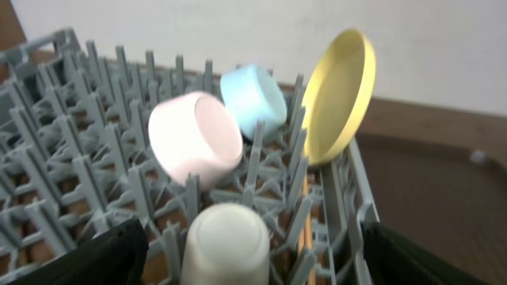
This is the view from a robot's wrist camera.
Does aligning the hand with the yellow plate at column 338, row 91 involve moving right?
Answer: yes
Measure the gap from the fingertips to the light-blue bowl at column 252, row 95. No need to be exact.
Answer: 11 in
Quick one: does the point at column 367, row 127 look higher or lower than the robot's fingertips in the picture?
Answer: higher
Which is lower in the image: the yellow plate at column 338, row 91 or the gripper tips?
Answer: the gripper tips
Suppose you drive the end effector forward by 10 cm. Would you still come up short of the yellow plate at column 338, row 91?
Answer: yes
